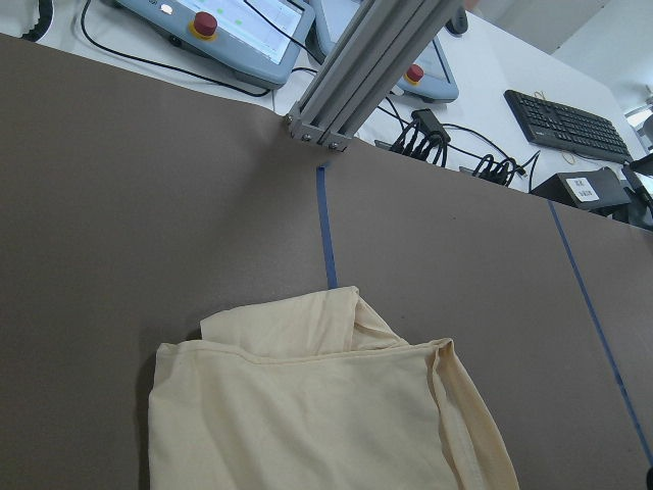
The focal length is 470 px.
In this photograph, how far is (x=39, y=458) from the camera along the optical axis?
264 mm

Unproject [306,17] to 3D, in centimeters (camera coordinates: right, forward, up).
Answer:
(-3.2, 75.2, 36.5)

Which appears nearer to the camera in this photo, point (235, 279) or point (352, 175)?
point (235, 279)

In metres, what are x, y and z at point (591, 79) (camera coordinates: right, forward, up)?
(0.817, 1.462, 0.522)

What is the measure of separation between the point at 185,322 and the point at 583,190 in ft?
2.621

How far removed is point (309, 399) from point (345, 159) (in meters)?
0.271

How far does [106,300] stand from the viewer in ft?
1.061

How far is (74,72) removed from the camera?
1.312 feet

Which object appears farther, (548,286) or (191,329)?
(548,286)

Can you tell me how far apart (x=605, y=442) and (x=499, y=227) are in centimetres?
26.7

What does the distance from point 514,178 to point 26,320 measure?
2.753 ft

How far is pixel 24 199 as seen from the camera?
32.9 centimetres

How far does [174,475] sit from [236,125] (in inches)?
12.26

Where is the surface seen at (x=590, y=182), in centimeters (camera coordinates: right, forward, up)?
(50.4, 90.8, 12.6)

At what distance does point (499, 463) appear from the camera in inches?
16.24

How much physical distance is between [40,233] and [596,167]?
1.189 m

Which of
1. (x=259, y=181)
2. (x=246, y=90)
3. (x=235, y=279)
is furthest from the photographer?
(x=246, y=90)

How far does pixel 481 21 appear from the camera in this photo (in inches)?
48.14

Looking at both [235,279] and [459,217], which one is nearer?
[235,279]

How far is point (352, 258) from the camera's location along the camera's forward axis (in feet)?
1.491

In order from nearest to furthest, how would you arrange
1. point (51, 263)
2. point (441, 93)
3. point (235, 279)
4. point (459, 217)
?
point (51, 263) → point (235, 279) → point (459, 217) → point (441, 93)

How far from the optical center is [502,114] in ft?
3.324

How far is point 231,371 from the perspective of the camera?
1.024ft
